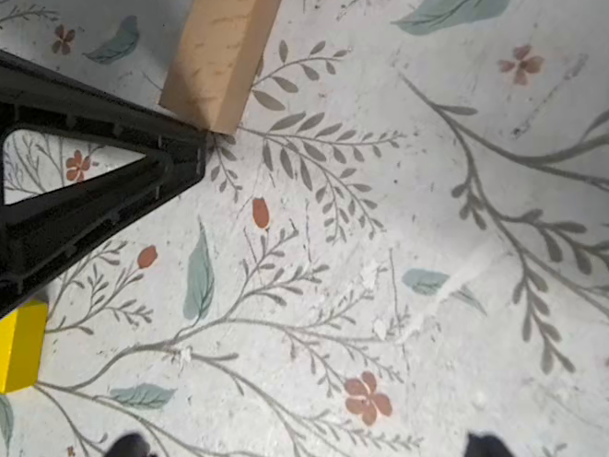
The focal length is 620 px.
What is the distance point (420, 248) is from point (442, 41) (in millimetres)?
58

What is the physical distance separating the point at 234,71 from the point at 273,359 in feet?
0.287

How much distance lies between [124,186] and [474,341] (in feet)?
0.362

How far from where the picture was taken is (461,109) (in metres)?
0.178

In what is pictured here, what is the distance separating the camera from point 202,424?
0.222m

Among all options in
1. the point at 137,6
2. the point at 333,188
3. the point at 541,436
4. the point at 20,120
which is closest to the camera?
the point at 20,120

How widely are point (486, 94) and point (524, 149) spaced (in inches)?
0.72

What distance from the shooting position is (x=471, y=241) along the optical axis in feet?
0.589

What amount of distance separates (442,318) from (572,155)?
5.6 centimetres

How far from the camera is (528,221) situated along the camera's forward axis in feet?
0.566

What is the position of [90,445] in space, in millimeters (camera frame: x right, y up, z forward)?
(-78, -71, 243)

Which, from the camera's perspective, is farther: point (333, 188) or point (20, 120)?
point (333, 188)

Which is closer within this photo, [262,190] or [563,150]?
[563,150]

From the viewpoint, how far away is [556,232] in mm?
170

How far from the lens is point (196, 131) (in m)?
0.195

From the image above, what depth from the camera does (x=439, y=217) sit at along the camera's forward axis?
0.601 feet

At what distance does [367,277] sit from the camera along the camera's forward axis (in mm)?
194

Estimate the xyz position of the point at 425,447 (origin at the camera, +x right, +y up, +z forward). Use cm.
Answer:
(3.5, -5.6, 18.9)

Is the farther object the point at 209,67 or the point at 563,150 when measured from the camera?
the point at 209,67

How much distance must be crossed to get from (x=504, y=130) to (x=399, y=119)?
31 millimetres

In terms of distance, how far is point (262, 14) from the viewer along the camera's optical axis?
0.195m

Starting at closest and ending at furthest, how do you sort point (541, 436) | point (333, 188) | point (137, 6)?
point (541, 436) < point (333, 188) < point (137, 6)

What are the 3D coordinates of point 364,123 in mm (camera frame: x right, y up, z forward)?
(19, 32, 192)
